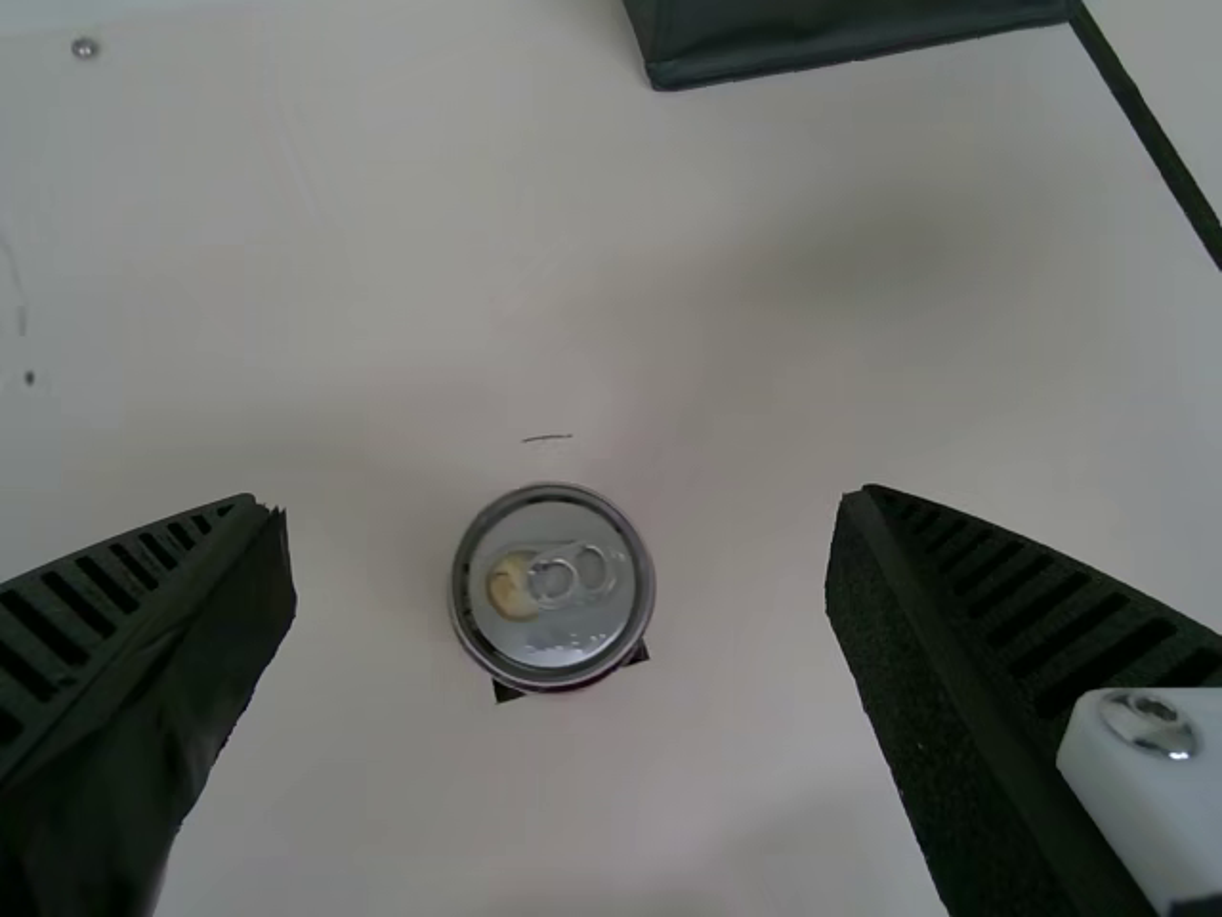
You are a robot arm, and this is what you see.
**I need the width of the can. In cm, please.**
9.4cm

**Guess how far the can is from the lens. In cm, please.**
33.6cm

